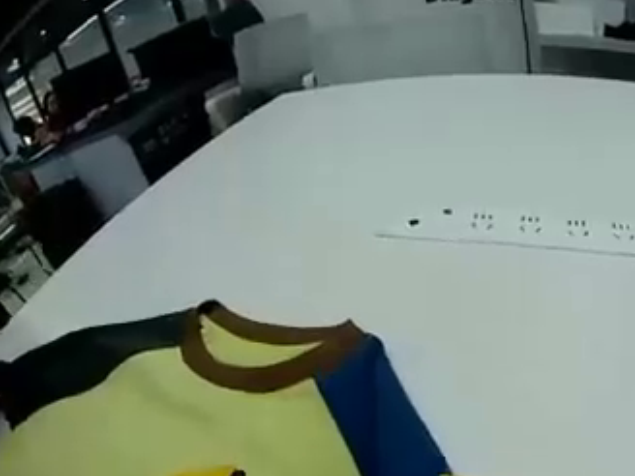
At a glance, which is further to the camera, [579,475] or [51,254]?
[51,254]

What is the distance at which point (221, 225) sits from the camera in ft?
1.48

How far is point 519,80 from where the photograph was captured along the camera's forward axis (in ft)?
2.30

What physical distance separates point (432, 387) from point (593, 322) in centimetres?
11.6

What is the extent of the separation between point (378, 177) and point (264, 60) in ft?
6.29

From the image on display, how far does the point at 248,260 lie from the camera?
0.37 metres

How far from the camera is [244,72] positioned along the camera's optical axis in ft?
7.07

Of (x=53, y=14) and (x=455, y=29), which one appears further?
(x=53, y=14)

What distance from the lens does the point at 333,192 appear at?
0.45 m

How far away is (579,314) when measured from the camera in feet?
0.73

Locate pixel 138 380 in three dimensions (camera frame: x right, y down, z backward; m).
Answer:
(-0.134, 0.102, -0.267)

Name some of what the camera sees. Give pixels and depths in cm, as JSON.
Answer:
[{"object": "blue sleeve", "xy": [388, 446], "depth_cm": 17.8}]

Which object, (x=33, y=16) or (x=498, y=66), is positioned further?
(x=33, y=16)

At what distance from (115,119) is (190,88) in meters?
0.46

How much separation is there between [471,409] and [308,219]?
25.8 cm

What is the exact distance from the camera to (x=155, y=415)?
0.777 feet

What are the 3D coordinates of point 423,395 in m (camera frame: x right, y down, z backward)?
(0.059, 0.087, -0.210)

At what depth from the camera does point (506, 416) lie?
0.599 feet
